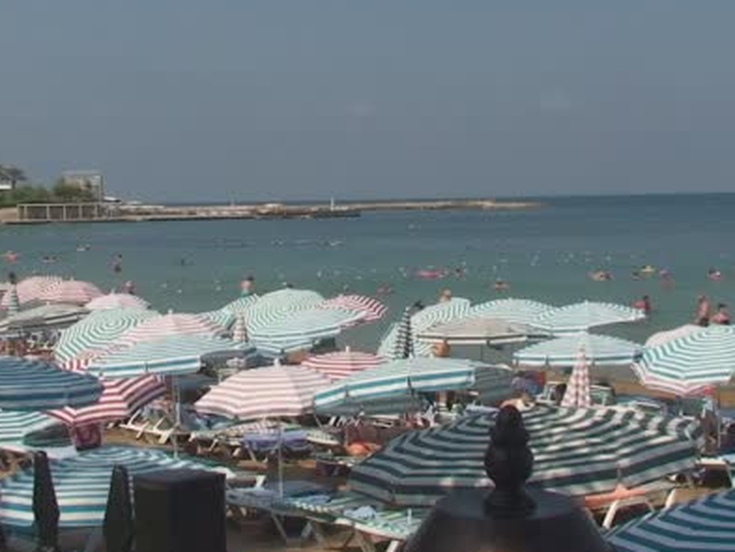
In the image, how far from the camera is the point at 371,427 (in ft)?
47.2

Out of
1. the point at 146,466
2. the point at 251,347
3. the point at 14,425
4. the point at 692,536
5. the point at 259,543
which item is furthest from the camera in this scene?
the point at 251,347

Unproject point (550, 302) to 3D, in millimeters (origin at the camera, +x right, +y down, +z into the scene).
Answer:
(6362, 909, 39725)

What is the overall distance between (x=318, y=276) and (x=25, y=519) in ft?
151

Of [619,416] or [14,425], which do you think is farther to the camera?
[14,425]

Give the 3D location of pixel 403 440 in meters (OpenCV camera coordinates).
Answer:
(0.25, 1.18, 8.21)

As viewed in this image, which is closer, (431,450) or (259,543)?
(431,450)

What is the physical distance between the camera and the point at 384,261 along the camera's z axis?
205 ft

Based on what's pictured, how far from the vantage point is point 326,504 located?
10.4 metres

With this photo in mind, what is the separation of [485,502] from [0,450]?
13474 mm

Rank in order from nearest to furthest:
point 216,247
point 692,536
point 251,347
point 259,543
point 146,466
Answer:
point 692,536 < point 146,466 < point 259,543 < point 251,347 < point 216,247

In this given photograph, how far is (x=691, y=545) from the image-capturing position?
5.39 m

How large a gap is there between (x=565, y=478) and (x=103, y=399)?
23.9ft

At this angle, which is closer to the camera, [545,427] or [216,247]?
[545,427]

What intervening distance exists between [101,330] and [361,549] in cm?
922

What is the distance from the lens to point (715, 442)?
13651mm

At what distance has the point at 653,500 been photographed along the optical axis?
35.8ft

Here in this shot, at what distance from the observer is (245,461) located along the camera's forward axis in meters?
14.4

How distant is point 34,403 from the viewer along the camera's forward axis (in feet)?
33.8

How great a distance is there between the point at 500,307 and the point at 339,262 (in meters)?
42.8

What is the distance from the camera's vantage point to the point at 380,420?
14967mm

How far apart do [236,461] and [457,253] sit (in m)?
54.1

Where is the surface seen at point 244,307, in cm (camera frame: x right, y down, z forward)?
(-249, 64, 2291)
